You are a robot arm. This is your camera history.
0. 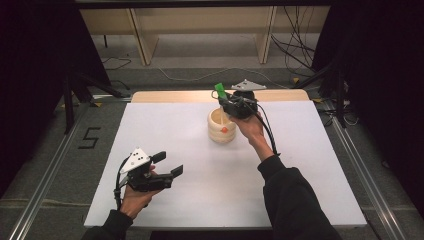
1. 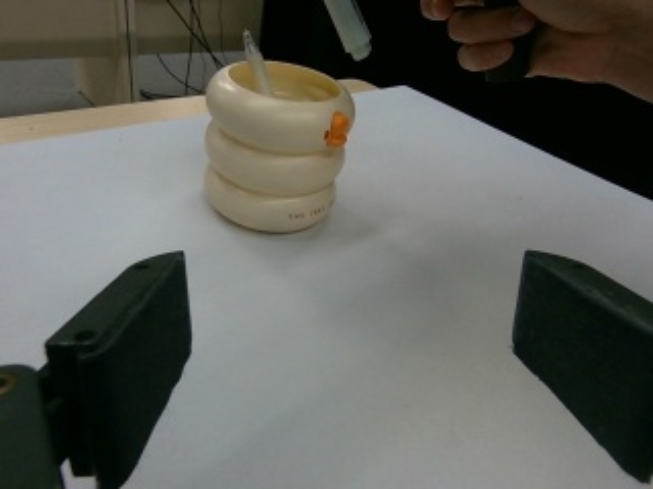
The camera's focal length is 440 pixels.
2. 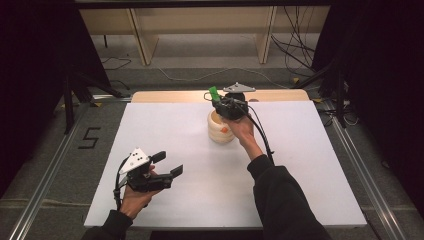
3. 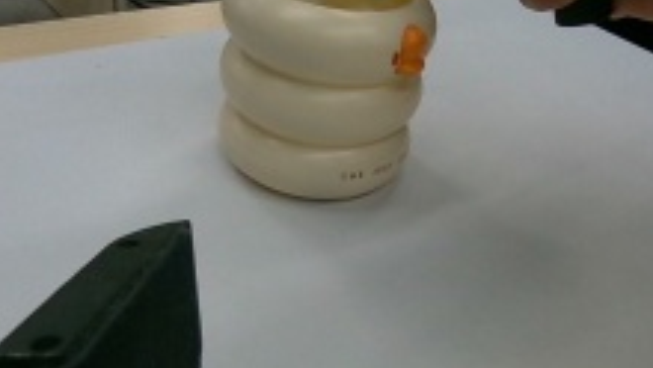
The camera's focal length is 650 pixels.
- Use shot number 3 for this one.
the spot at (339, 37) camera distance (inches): 10.8
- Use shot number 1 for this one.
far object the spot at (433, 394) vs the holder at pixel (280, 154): holder at pixel (280, 154)
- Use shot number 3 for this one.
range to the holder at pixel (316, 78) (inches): 11.3
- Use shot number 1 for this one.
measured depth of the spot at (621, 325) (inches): 2.9
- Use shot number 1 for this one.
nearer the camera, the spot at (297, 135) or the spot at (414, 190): spot at (297, 135)
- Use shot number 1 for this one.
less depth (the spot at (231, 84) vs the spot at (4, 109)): spot at (231, 84)
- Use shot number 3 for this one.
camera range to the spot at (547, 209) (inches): 13.8
